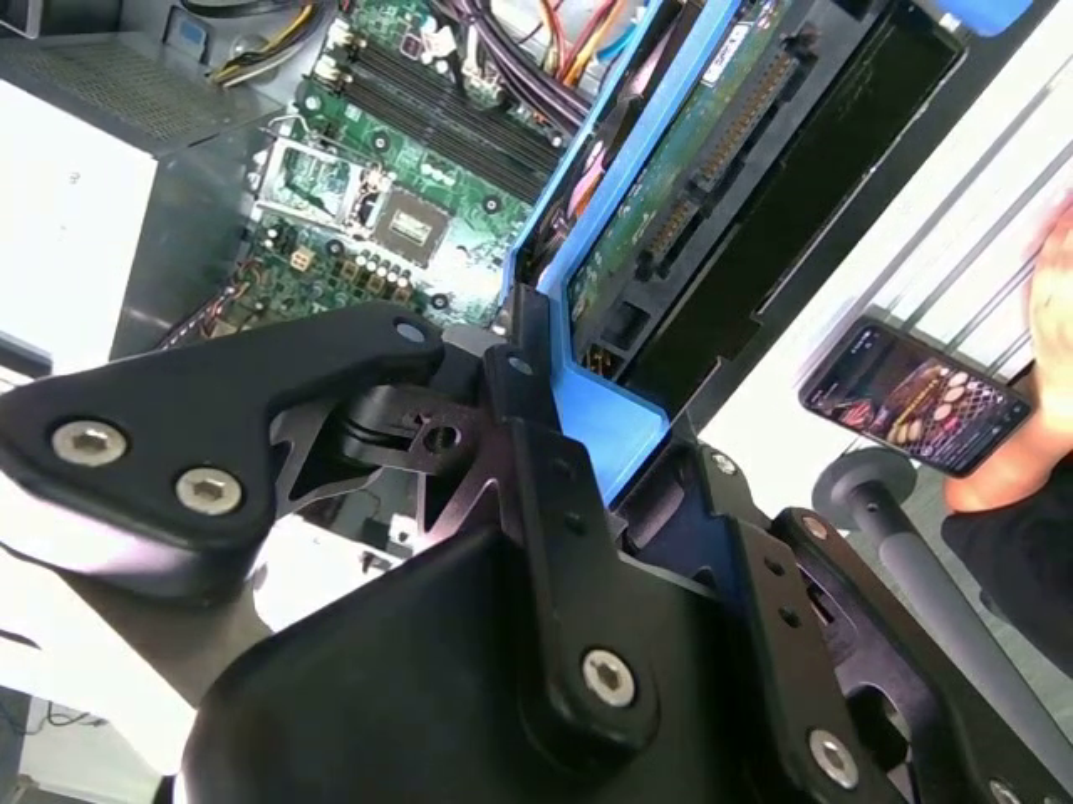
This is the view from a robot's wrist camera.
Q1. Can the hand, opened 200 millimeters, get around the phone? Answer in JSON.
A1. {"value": true}

